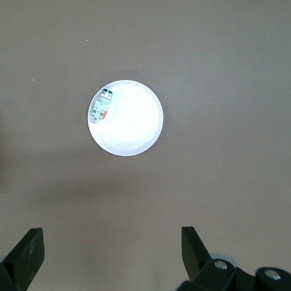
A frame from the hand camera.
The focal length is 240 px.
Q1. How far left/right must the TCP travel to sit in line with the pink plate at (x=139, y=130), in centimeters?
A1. Right: 4.4 centimeters.

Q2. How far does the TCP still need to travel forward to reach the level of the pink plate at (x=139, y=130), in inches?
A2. ~17.0 inches.

